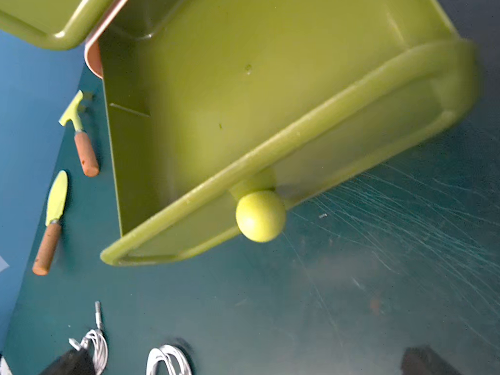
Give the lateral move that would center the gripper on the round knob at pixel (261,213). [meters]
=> Maybe 0.010 meters to the right.
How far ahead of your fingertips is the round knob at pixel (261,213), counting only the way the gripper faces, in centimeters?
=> I'd say 6.7 centimeters.
